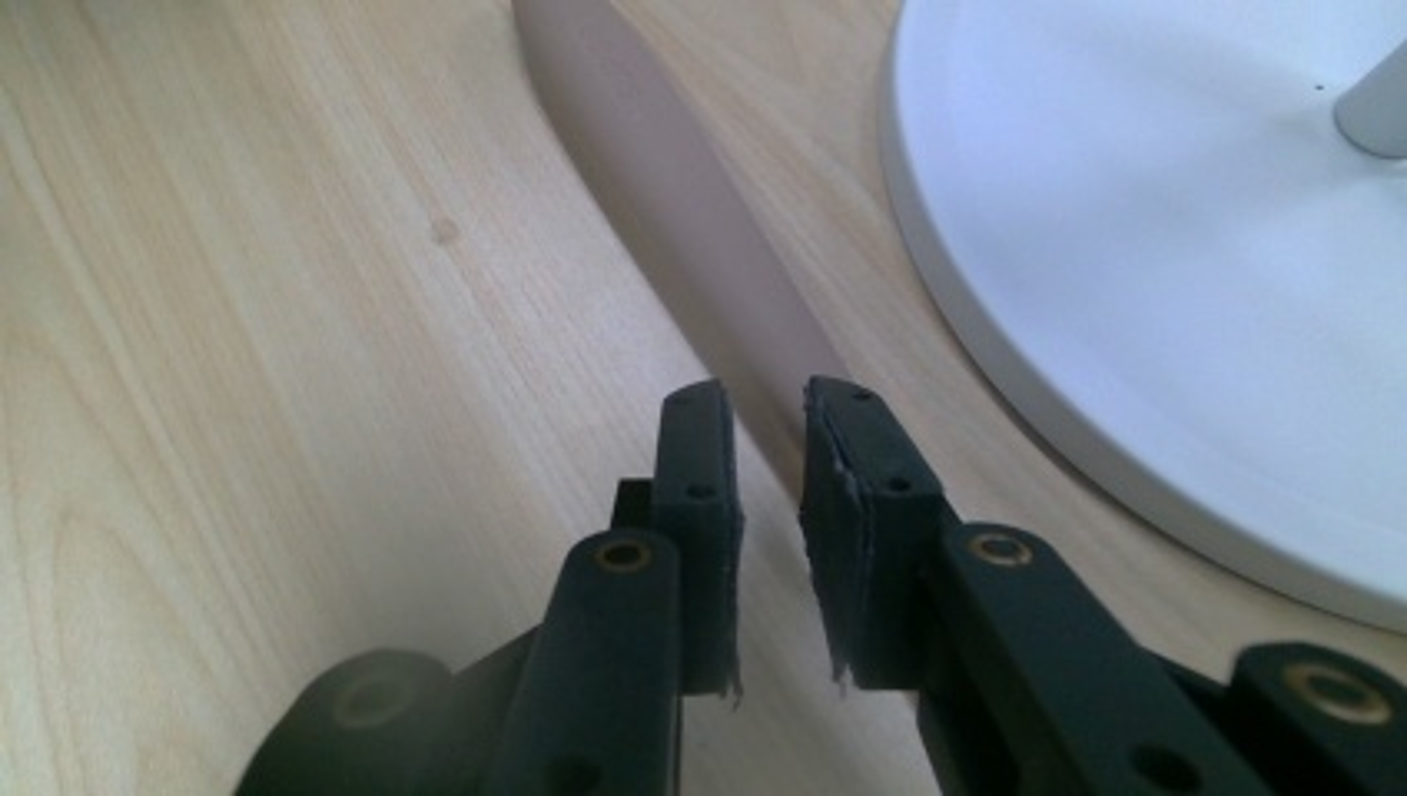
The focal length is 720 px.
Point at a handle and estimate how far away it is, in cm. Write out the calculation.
Position in the image: (698, 233)
Opposite edges: (634, 258), (739, 195)
Size in the image = √((739 - 634)² + (258 - 195)²) = 122 px
True size ≈ 2.7 cm
Depth = focal length · true size / size in the image = 720 · 2.7 / 122 = 15.9 cm
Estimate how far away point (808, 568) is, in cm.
12.5
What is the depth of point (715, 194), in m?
0.153
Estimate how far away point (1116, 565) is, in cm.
12.7
